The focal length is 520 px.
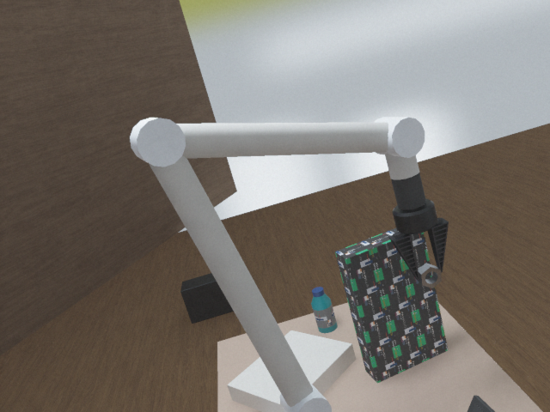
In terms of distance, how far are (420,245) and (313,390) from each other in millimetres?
367

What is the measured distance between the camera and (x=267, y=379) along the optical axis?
1141mm

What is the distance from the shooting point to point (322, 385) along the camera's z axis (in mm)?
1110

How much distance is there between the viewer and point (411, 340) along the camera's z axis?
110.2 cm

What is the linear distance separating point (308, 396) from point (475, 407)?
0.28 metres

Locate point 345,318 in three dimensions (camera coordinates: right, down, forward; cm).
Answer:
(18.6, 29.8, 138.6)

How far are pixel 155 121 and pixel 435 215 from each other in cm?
51.3

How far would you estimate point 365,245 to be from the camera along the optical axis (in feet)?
3.45

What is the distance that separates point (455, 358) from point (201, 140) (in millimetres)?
734

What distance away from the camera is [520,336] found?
2.41 metres

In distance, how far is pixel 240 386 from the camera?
1145 mm

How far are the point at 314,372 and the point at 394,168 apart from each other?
1.612ft

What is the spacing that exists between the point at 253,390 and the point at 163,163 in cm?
61.1

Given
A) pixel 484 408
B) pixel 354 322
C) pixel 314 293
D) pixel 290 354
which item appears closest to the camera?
pixel 484 408

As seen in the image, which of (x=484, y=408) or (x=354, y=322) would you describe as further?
(x=354, y=322)

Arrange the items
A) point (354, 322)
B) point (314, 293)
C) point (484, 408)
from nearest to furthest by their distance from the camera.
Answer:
point (484, 408) → point (354, 322) → point (314, 293)

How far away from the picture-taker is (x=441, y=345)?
1.13 metres

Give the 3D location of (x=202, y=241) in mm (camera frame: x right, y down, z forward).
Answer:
(-109, 53, 783)

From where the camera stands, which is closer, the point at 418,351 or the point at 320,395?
the point at 320,395

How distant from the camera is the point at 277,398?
1.07m

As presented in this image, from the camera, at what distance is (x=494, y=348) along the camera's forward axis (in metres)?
2.39

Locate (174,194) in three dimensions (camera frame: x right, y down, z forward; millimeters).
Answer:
(-146, -17, 756)

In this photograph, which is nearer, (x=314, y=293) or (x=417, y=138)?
(x=417, y=138)
